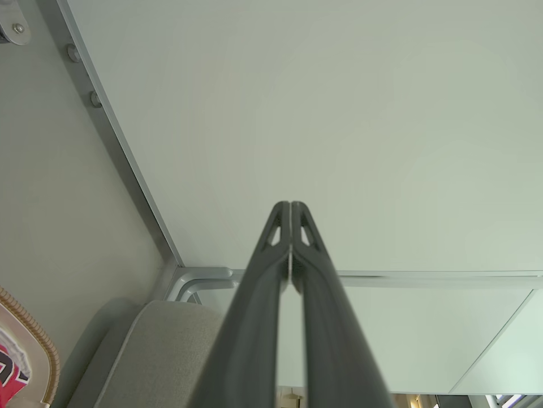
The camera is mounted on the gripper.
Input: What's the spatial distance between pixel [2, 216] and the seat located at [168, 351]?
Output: approx 0.383 metres
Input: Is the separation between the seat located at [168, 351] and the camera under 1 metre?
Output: yes
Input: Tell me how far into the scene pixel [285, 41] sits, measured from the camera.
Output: 0.468 metres.
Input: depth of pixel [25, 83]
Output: The depth is 0.481 metres.
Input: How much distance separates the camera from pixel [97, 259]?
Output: Approximately 0.656 metres.
